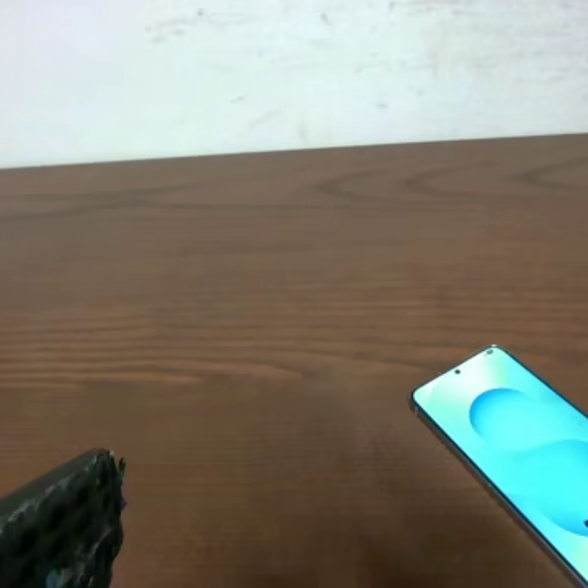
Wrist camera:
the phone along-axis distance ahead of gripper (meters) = 0.14
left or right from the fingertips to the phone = right
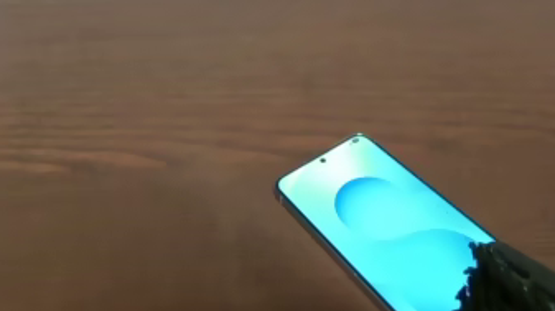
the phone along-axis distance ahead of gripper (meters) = 0.14
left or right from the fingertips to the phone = right
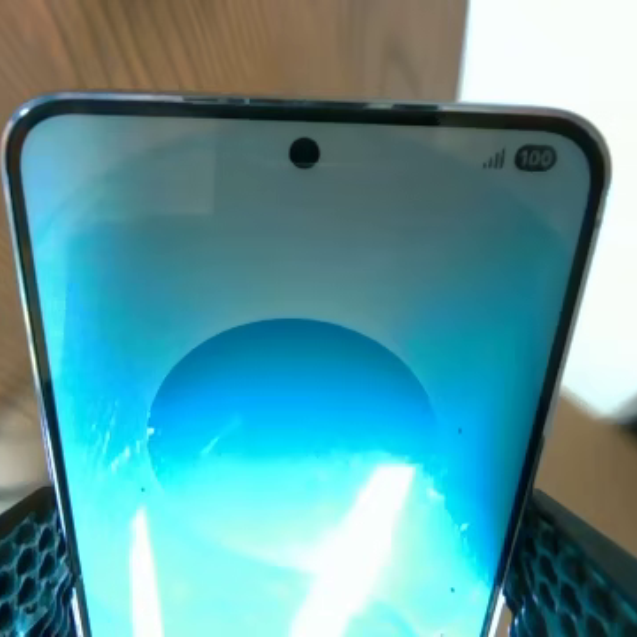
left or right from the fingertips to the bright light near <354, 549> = right
